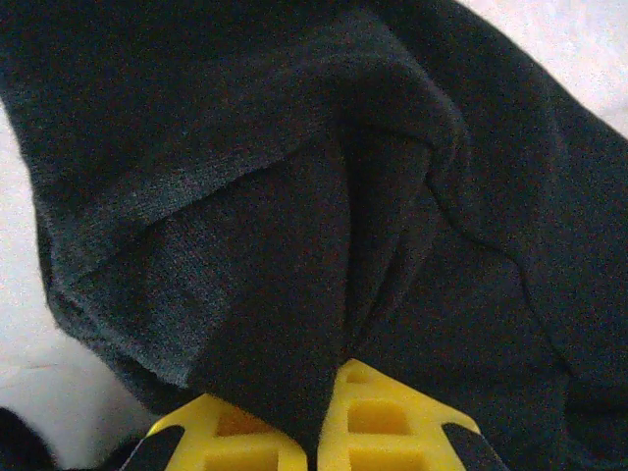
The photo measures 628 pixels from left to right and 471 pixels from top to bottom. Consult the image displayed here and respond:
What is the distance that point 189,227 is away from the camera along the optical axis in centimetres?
6.7

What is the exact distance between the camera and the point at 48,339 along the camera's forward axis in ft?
0.466

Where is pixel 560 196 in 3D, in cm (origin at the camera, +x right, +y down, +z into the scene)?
(10.9, -1.7, 16.5)

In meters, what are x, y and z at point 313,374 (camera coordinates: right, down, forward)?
(0.001, 0.024, 0.066)

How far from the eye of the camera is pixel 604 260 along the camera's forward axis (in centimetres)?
17.2

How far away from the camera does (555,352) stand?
0.167 metres

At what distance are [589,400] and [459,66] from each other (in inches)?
6.29

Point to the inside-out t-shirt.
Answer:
(294, 147)

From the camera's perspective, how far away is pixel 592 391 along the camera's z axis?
0.563 ft

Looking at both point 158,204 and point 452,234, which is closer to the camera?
point 158,204

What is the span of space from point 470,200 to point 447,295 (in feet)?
0.120

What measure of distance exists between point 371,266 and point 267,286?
0.034 meters

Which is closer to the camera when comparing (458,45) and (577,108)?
(458,45)

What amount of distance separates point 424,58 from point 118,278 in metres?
0.132

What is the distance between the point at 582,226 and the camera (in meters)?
0.171

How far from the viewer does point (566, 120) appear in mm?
167

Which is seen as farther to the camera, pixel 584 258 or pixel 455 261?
pixel 584 258

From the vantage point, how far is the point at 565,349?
166mm
